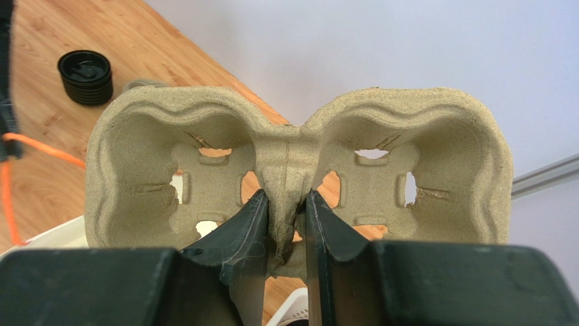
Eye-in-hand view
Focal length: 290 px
What's the distance to pixel (406, 289) from the camera position?
Roughly 1.2 inches.
How much distance separates the camera from pixel (455, 188)?
Approximately 5.9 inches.
Could you estimate how far pixel (499, 121) is from the camera?
Estimated at 22.4 inches.
From this vantage point, how far off is pixel (264, 132)?
That's 5.1 inches.
What's the z-distance of pixel (168, 54) from the camera?
31.0 inches, roughly.
Range to pixel (244, 162)?
6.9 inches, roughly.
What distance is pixel (328, 84) from the camera at?
That's 28.0 inches.
How far is pixel (406, 289) from pixel (328, 84)?
Close to 28.1 inches.
